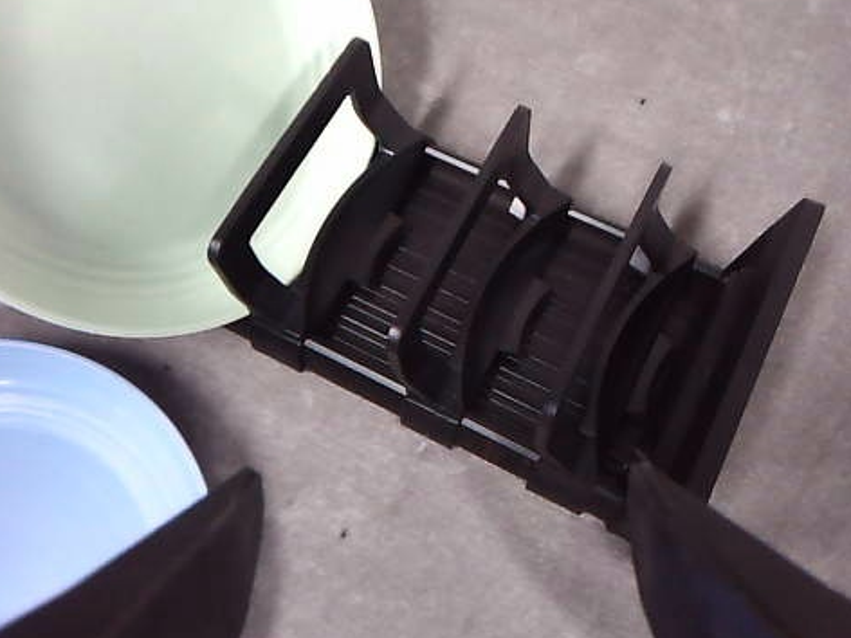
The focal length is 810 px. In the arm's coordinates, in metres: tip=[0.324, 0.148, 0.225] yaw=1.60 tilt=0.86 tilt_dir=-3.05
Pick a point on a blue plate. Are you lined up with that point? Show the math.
Blue plate: at (13, 464)
Where the gripper would land if lowered vertically: (477, 631)
Gap right in the picture ≈ -0.179 m
Gap up in the picture ≈ 0.059 m
Picture right, in the arm's axes = (cos(yaw), sin(yaw)) = (cos(1.60), sin(1.60)) = (-0.029, 1.000)
Picture up, in the arm's axes = (-sin(yaw), cos(yaw)) = (-1.000, -0.029)
Move = gap right × picture right + gap up × picture up = -0.179 × (-0.029, 1.000) + 0.059 × (-1.000, -0.029) = (-0.054, -0.181) m
New position = tip + move = (0.324, 0.148) + (-0.054, -0.181) = (0.270, -0.033) m
Length of the move = √((-0.054)² + (-0.181)²) = 0.189 m
Lined up (within 0.02 m)? 0.189 ≥ 0.02, so no
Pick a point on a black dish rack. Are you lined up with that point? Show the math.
Black dish rack: at (545, 337)
Where the gripper would land if lowered vertically: (477, 631)
Gap right in the picture ≈ 0.030 m
Gap up in the picture ≈ 0.110 m
Picture right, in the arm's axes = (cos(yaw), sin(yaw)) = (cos(1.60), sin(1.60)) = (-0.029, 1.000)
Picture up, in the arm's axes = (-sin(yaw), cos(yaw)) = (-1.000, -0.029)
Move = gap right × picture right + gap up × picture up = 0.030 × (-0.029, 1.000) + 0.110 × (-1.000, -0.029) = (-0.111, 0.027) m
New position = tip + move = (0.324, 0.148) + (-0.111, 0.027) = (0.213, 0.175) m
Length of the move = √((-0.111)² + 0.027²) = 0.114 m
Lined up (within 0.02 m)? 0.114 ≥ 0.02, so no
